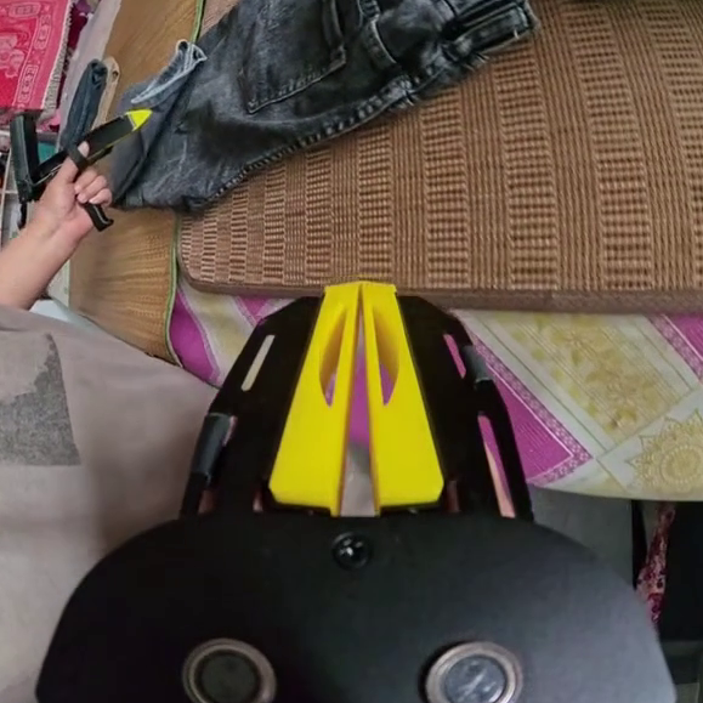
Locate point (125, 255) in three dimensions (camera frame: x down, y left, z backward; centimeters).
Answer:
(-19.1, 50.2, -65.0)

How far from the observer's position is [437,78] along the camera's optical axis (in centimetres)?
22.1

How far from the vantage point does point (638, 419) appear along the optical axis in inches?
8.50

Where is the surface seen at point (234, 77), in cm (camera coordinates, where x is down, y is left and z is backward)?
(-37.4, 17.1, -36.8)

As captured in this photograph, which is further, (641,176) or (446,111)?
(446,111)

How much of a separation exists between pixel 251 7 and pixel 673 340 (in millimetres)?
619

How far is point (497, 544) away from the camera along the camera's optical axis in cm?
5.0

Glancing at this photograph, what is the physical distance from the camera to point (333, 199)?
0.33 metres

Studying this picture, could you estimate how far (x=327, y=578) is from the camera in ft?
0.16

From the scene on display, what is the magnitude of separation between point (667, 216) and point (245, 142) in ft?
1.43

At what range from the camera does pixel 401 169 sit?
0.918ft

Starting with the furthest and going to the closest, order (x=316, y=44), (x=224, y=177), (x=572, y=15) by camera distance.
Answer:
(x=224, y=177), (x=316, y=44), (x=572, y=15)

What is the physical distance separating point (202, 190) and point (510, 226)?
0.40m

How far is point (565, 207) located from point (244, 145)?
0.36 m

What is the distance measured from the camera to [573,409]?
24.5 cm

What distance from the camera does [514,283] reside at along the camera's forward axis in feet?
0.82

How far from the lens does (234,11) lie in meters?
0.35

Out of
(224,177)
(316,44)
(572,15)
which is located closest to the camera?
(572,15)

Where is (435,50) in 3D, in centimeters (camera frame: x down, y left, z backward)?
(-23.7, -6.7, -20.2)

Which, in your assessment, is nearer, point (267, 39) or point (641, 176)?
point (641, 176)

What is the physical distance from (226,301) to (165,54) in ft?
2.04

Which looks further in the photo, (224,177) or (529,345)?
(224,177)

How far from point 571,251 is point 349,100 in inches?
9.43
